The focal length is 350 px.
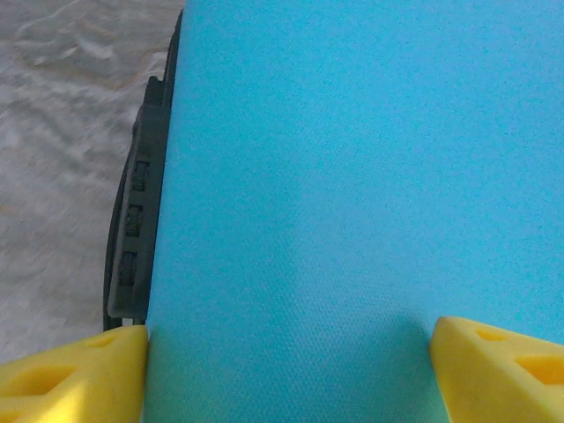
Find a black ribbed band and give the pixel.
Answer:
[137, 239]

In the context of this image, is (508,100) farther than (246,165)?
Yes

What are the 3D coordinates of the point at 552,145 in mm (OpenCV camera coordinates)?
(95, -24, 122)

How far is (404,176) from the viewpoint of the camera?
0.348ft

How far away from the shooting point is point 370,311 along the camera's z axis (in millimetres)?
95

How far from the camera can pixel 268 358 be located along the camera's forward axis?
8.8cm

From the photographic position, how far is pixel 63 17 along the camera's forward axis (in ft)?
0.951

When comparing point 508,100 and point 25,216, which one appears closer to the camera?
point 508,100

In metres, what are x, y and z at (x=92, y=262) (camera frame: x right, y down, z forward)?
(-0.142, 0.037, 0.253)

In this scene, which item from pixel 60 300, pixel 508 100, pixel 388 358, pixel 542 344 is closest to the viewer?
pixel 542 344

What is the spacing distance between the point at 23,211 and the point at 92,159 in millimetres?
59

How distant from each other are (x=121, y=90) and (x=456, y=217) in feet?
0.941

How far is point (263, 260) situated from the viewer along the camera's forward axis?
0.093 metres

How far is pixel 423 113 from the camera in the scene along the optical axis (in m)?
0.112

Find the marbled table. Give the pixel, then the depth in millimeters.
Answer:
(62, 132), 267 millimeters

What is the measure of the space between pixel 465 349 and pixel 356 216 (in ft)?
0.140

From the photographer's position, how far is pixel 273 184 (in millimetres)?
98

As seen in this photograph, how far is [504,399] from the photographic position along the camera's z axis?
6.3 centimetres

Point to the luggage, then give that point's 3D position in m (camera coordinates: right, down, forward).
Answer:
(352, 159), at (0.020, -0.016, 0.103)

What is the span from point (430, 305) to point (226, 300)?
2.28 inches
